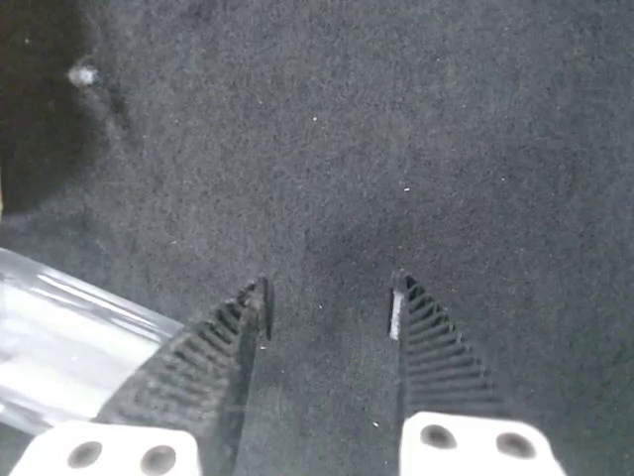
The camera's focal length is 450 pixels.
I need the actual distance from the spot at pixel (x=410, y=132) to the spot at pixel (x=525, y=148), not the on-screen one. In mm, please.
39
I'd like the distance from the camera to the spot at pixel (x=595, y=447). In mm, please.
161
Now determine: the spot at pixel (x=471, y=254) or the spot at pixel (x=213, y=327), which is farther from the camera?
spot at pixel (x=471, y=254)
